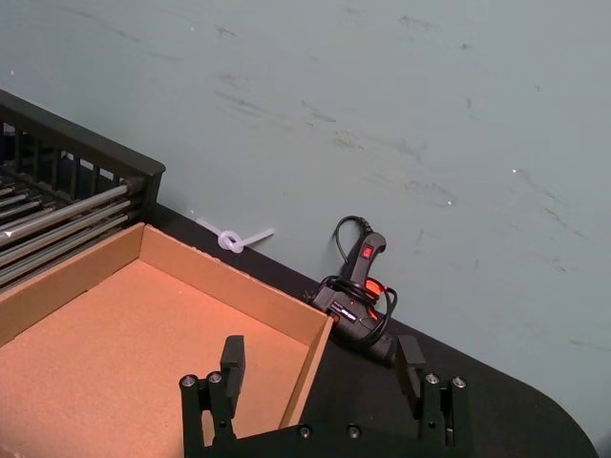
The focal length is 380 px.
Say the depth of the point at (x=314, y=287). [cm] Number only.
43.1
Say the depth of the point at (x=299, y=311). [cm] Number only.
33.7
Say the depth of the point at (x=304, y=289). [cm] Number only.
42.1
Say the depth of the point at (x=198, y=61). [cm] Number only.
39.4
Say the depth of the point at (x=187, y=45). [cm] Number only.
39.1
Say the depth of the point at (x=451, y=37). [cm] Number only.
31.9
